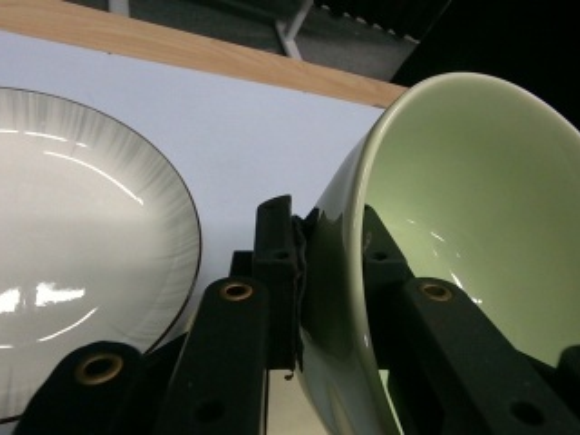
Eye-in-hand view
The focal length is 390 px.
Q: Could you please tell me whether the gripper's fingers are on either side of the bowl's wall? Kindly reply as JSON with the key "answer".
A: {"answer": "yes"}
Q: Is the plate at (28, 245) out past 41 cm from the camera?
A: Nope
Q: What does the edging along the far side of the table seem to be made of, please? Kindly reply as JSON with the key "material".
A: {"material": "wood"}
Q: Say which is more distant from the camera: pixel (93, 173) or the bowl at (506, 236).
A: Of pixel (93, 173) and the bowl at (506, 236), the more distant from the viewpoint is pixel (93, 173).
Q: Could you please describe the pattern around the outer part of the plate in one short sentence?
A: It has fine grey streaks running towards a thin dark line at the rim.
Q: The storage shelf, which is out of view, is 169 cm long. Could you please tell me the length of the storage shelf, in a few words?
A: 169 cm long
